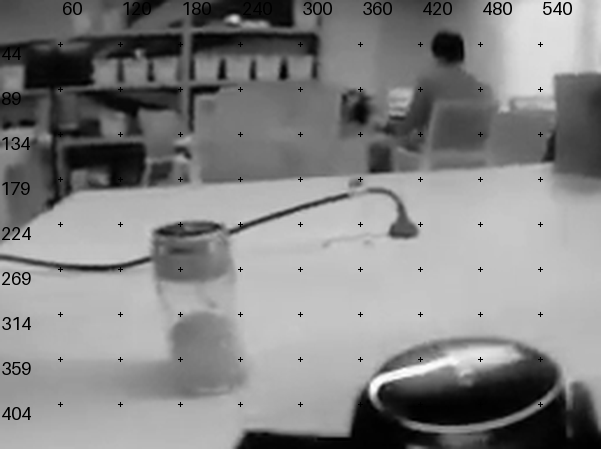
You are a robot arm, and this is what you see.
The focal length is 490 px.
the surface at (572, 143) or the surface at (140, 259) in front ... The surface at (140, 259).
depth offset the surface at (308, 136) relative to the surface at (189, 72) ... -3.3 metres.
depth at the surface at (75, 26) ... 4.5 metres.
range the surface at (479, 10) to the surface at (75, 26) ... 4.3 metres.
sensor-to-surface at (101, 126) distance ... 4.9 metres.
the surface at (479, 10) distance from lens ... 4.4 metres.
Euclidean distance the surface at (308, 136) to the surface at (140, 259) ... 1.2 metres.
